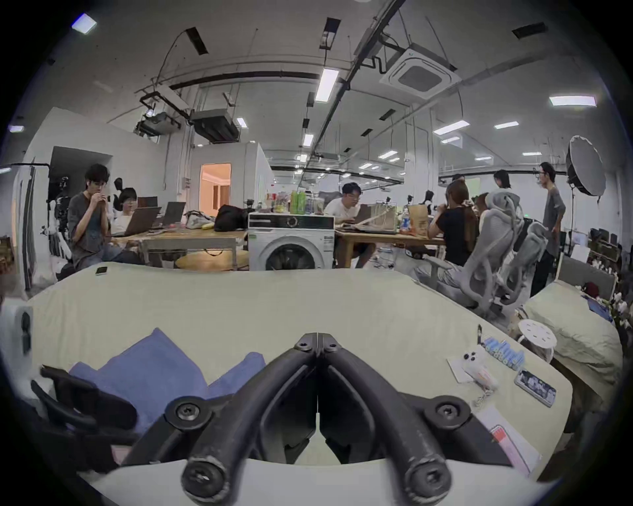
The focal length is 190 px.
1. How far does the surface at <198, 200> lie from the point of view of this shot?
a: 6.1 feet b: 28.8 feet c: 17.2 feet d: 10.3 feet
c: 17.2 feet
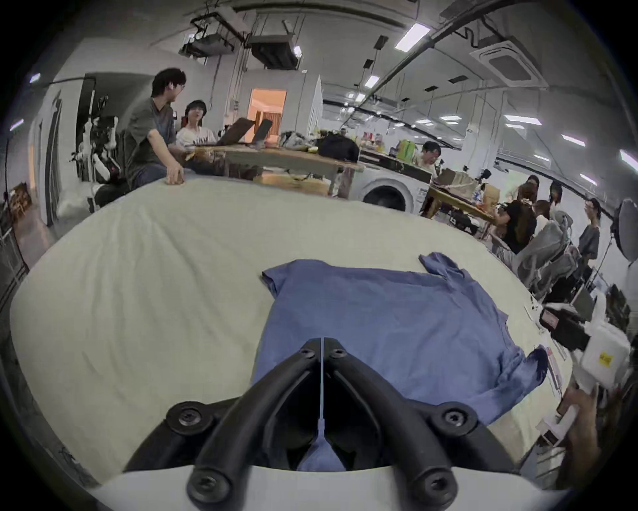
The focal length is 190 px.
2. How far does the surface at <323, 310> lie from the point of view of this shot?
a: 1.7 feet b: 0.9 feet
b: 0.9 feet
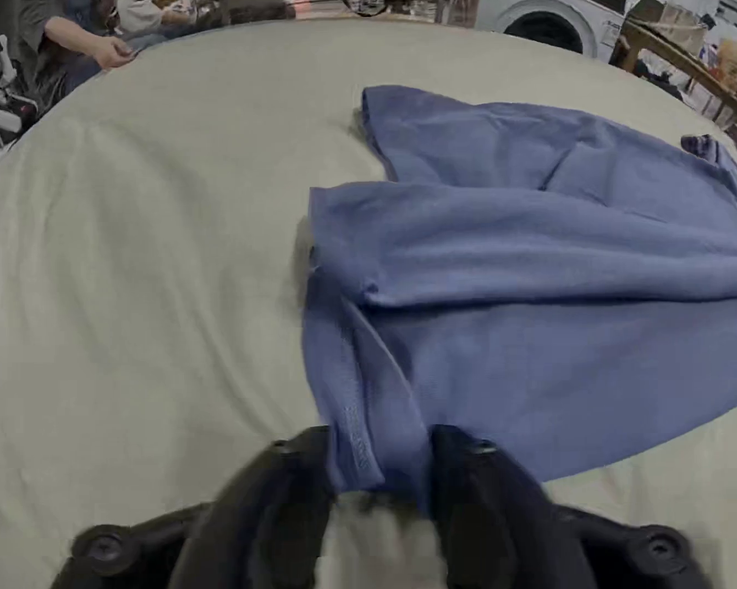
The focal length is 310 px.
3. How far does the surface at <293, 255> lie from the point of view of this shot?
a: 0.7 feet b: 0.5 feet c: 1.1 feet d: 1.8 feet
b: 0.5 feet
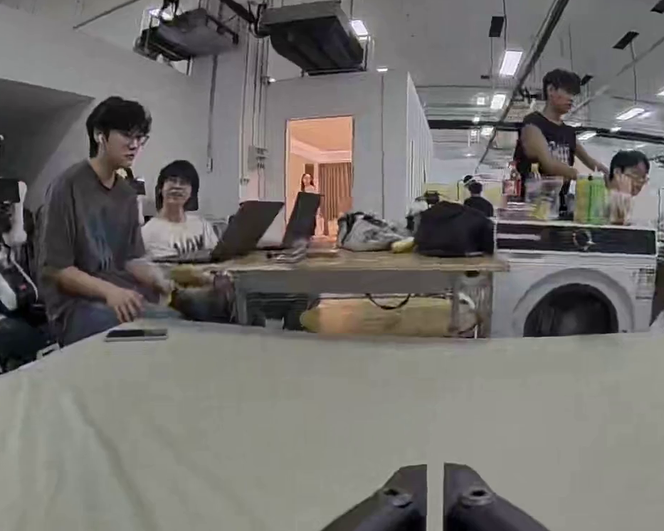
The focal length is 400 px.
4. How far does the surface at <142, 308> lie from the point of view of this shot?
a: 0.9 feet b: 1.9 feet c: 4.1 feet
c: 4.1 feet
